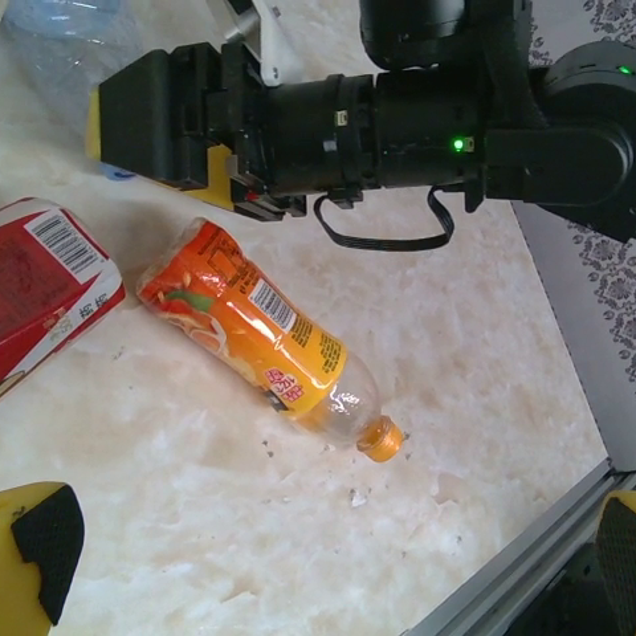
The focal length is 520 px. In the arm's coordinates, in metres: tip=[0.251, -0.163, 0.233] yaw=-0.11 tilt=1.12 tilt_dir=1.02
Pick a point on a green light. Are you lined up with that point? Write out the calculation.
Green light: at (459, 142)
Going straight down, the gripper lands at: (20, 564)
Offset right in the picture ≈ 0.089 m
Offset up in the picture ≈ 0.173 m
Picture right, in the arm's axes = (cos(yaw), sin(yaw)) = (cos(-0.11), sin(-0.11)) = (0.994, -0.110)
Picture up, in the arm's axes = (-sin(yaw), cos(yaw)) = (0.110, 0.994)
Move = offset right · picture right + offset up · picture up = 0.089 · (0.994, -0.110) + 0.173 · (0.110, 0.994) = (0.107, 0.162) m
Goal = tip + move = (0.251, -0.163) + (0.107, 0.162) = (0.358, -0.001) m
Length of the move = √(0.107² + 0.162²) = 0.194 m
Lined up (within 0.02 m)? 0.194 ≥ 0.02, so no
